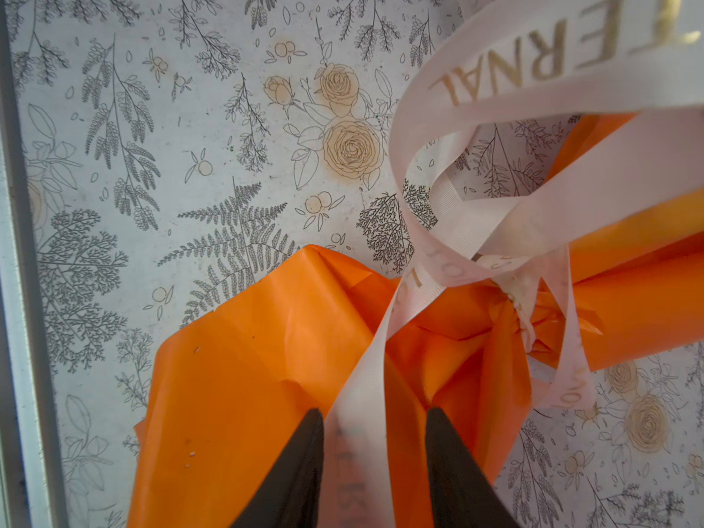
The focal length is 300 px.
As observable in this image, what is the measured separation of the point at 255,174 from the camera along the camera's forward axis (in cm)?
19.0

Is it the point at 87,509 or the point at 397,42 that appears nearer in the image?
the point at 87,509

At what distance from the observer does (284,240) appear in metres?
0.189

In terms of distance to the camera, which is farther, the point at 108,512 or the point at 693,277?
the point at 108,512

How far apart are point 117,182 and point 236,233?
0.228ft

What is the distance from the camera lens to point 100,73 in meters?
0.184

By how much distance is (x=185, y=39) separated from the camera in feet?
0.624

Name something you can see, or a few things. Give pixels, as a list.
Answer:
- loose ribbon strand (358, 413)

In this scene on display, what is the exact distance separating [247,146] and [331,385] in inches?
5.61

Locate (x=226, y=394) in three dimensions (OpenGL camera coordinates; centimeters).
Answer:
(-4.9, -4.9, -12.5)

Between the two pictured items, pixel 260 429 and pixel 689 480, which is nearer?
pixel 260 429

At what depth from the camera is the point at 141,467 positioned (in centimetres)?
11.0

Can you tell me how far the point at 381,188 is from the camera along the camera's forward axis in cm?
19.9

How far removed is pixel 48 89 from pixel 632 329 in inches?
13.14

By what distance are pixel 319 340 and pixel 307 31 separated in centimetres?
18.9

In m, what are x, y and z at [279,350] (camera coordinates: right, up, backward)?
(-0.032, -0.035, -0.136)

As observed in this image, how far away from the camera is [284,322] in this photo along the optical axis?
0.137 m

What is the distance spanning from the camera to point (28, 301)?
0.173m
